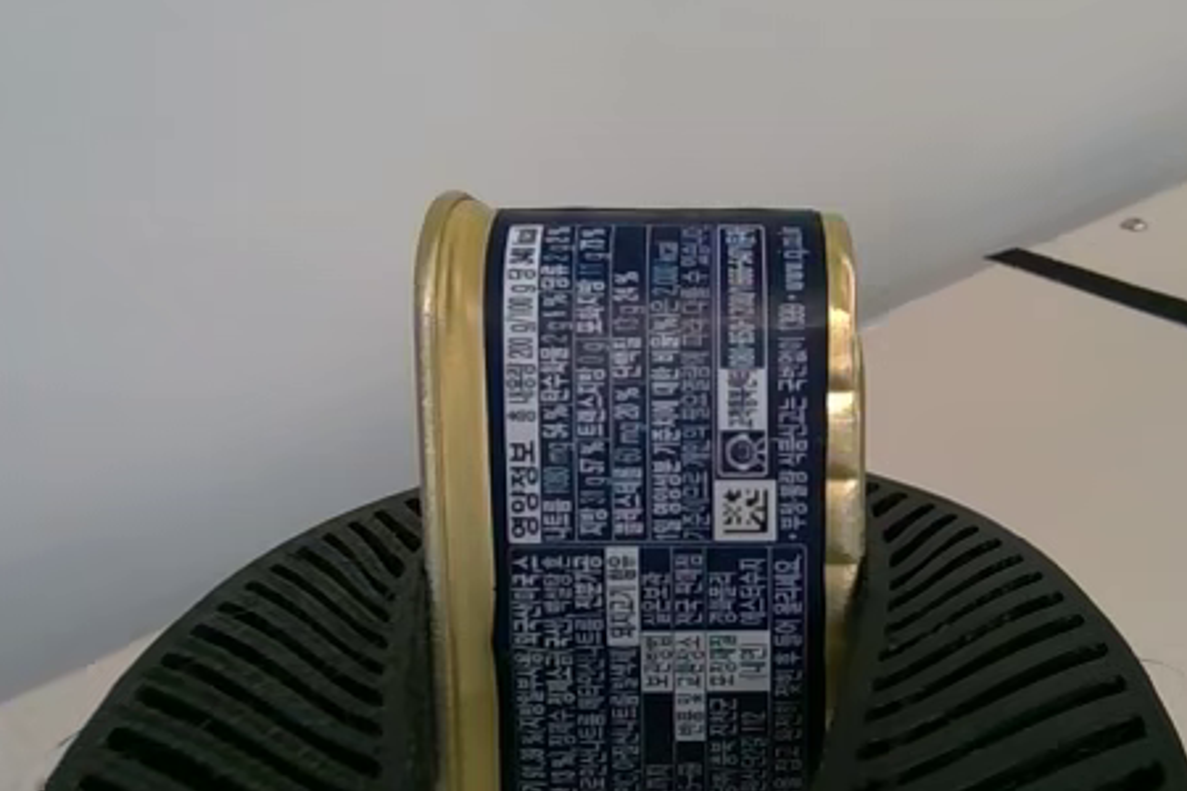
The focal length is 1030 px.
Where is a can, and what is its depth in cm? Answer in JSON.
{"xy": [642, 375], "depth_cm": 10.5}
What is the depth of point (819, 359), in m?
0.105
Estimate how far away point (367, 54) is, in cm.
35.7
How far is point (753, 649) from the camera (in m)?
0.107
